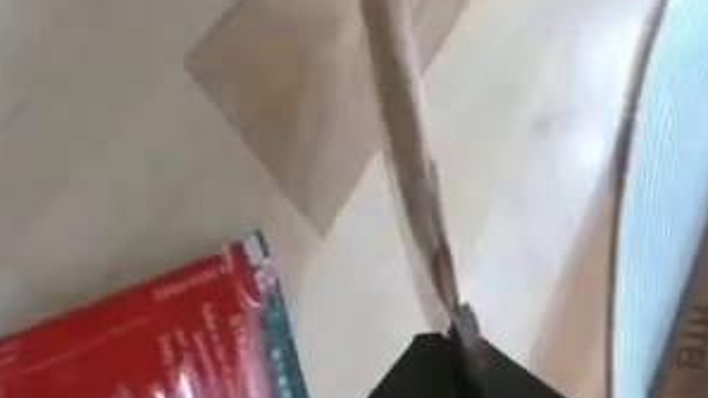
[request] Looking at this photo, is the spot at pixel [330, 313] farther from the camera than the spot at pixel [156, 22]?
[reply] yes
[request] Find the distance between the spot at pixel [258, 353] and the camera. Round it.
[reply] 0.14 m
[request] From the camera, how far is the spot at pixel [537, 122]? Round it.
[reply] 0.22 m
[request] Would you say the spot at pixel [613, 222] sits under 0.1 m away from the camera?
[reply] no
[request] How much distance separates the camera from the spot at pixel [27, 222]? Round it.
[reply] 0.11 m
[request] Estimate the distance from the camera to the spot at pixel [175, 227]. Round it.
[reply] 0.13 m
[request] Distance, the spot at pixel [537, 122] to the spot at pixel [27, 222]? Round it.
[reply] 0.15 m
[request] How far apart are the spot at pixel [258, 353] and the spot at pixel [156, 22] in real space, point to point? Round it.
[reply] 0.06 m
